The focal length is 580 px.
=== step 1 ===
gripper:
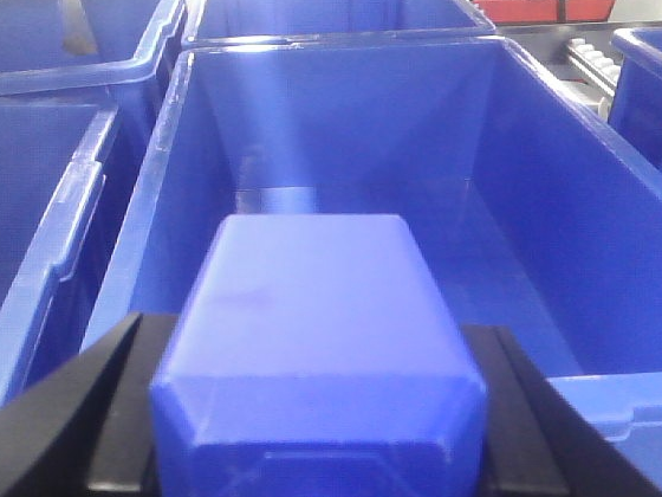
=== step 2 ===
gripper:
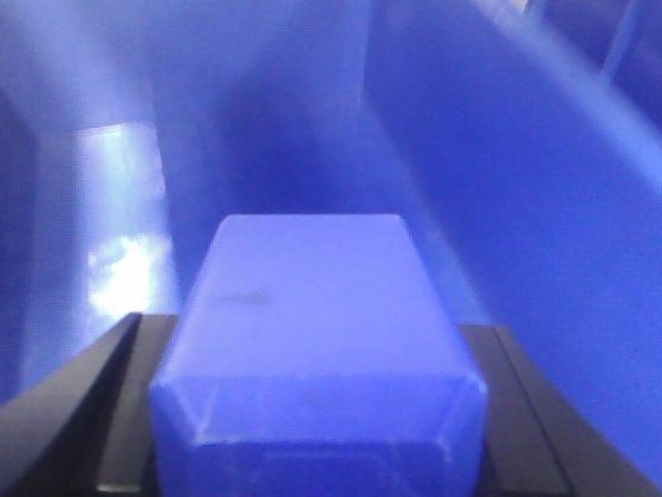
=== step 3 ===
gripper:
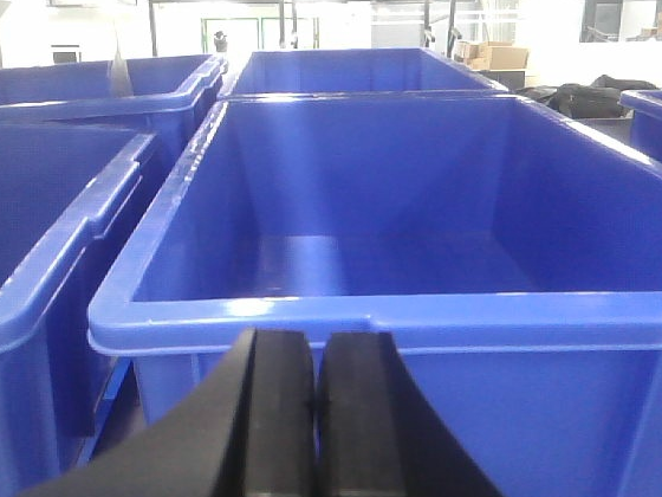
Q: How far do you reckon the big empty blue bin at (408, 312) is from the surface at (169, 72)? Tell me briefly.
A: approx 73 cm
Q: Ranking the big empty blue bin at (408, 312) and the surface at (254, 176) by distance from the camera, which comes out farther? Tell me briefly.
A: My answer is the surface at (254, 176).
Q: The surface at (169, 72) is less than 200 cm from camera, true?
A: yes
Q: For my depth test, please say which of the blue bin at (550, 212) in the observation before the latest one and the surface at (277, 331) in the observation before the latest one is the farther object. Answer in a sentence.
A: The blue bin at (550, 212) in the observation before the latest one is deeper.
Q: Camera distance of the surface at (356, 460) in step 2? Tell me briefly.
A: 7 cm from the camera.
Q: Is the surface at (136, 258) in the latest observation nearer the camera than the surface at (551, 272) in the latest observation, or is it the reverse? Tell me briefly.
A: I'd say the surface at (136, 258) in the latest observation.
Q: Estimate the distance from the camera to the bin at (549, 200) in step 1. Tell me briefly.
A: I'd say 53 cm.
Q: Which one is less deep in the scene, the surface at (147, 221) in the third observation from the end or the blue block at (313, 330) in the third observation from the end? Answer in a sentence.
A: It's the blue block at (313, 330) in the third observation from the end.
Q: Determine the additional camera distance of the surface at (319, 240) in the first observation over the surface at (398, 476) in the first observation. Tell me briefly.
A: 4 cm behind.
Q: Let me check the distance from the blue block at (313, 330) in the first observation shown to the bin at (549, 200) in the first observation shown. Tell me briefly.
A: About 49 cm, straight-line.
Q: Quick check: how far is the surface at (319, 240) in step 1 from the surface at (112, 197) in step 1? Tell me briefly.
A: ~39 cm
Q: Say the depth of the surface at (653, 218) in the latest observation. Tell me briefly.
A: Approximately 42 cm.
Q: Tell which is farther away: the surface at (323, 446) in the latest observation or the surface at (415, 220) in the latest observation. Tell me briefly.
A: The surface at (415, 220) in the latest observation, by depth.
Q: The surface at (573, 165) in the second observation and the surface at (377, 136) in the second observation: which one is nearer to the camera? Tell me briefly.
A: The surface at (573, 165) in the second observation.
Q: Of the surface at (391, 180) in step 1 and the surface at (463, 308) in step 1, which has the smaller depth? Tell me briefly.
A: The surface at (463, 308) in step 1 is nearer.
